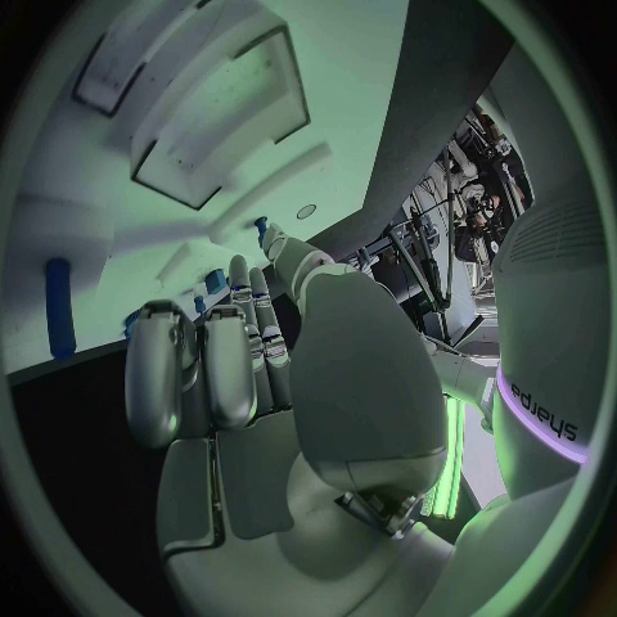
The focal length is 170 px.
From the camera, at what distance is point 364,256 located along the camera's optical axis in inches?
48.74

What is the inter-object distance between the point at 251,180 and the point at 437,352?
1.761ft

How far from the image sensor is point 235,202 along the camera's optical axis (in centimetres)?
11.4

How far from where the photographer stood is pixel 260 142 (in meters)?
0.063

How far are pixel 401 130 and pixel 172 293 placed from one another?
281mm

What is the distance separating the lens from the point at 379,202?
10.65 inches

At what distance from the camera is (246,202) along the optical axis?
0.383 feet

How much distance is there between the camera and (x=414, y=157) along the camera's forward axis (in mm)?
165

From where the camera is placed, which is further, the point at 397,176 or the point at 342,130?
the point at 397,176

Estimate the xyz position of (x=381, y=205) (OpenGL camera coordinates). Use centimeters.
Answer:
(14.5, 15.4, -28.5)

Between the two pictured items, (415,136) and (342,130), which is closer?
(342,130)

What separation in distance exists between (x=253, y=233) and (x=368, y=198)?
18.2 cm

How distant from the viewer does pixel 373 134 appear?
10.8cm

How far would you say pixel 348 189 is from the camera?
0.590 feet

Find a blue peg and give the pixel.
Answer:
(57, 307)

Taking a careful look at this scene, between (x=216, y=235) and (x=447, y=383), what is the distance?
0.544m

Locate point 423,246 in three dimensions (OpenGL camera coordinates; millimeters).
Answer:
(483, 199, -584)
